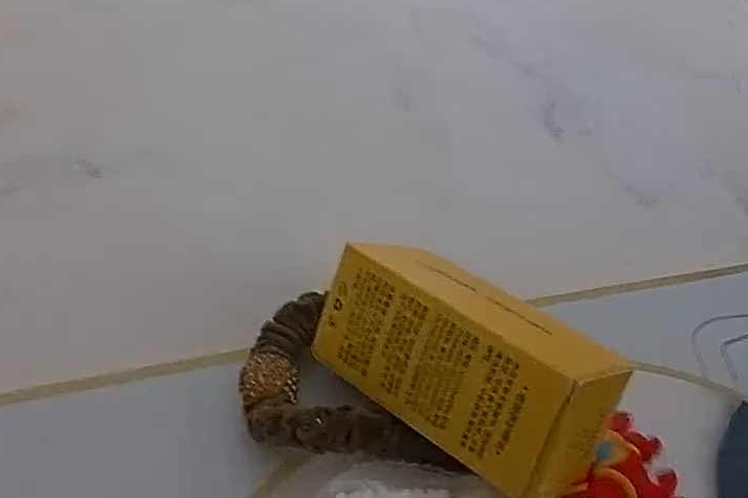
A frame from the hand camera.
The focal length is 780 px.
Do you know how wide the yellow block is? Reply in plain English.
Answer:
39mm wide.
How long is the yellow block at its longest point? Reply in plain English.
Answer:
around 75mm
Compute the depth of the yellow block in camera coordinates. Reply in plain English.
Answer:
Roughly 165mm from the viewpoint.
